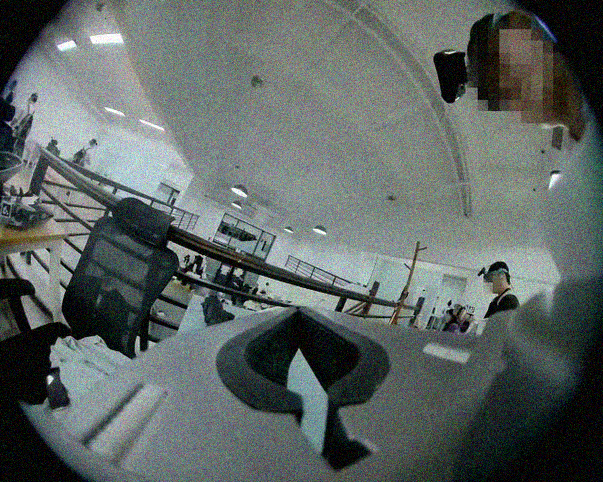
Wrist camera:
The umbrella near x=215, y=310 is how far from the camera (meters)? 0.47 metres, roughly.
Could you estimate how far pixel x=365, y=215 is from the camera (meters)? Depth: 4.87 metres.
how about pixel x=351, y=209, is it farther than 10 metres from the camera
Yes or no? no
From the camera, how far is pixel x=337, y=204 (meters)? It's 4.92 metres away.
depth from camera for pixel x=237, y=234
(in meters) I'd estimate 6.42 metres.
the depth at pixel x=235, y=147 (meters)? It's about 3.47 metres away.
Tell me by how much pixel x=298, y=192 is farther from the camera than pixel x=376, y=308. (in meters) 1.17 metres.
